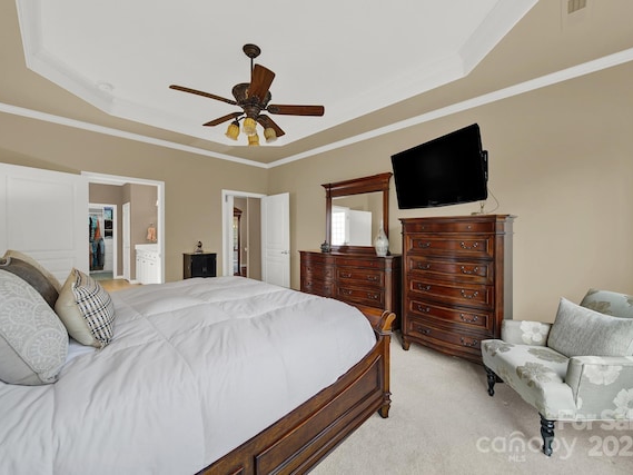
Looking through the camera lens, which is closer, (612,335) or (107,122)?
(612,335)

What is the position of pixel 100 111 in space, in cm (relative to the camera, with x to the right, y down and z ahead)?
(-248, -145, 330)

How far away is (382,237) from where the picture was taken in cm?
345

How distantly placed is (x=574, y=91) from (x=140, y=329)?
3637 millimetres

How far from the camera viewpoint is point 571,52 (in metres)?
2.23

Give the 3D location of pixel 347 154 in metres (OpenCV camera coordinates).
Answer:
(0.46, -1.24, 4.26)

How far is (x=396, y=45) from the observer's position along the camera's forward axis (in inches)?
93.8

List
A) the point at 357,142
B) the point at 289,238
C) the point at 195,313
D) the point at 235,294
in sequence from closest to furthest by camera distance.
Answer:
1. the point at 195,313
2. the point at 235,294
3. the point at 357,142
4. the point at 289,238

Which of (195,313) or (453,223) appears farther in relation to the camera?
(453,223)

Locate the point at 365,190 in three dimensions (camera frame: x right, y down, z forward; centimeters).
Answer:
(67, -64, 393)

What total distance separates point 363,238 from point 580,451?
2753 millimetres

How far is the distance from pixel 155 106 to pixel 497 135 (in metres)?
3.93

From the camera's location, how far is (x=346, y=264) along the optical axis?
3.63 m

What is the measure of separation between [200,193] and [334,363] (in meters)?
4.04

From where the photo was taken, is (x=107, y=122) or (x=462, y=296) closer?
(x=462, y=296)

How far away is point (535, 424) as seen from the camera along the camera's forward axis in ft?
5.97

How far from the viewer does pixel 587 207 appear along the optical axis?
7.83 ft

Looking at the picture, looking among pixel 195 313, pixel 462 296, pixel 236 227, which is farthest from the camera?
pixel 236 227

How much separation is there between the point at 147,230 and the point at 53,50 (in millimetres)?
5205

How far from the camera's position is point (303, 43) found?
2.36 m

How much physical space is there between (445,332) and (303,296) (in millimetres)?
1476

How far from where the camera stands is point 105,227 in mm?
8114

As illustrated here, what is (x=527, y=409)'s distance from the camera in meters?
1.96
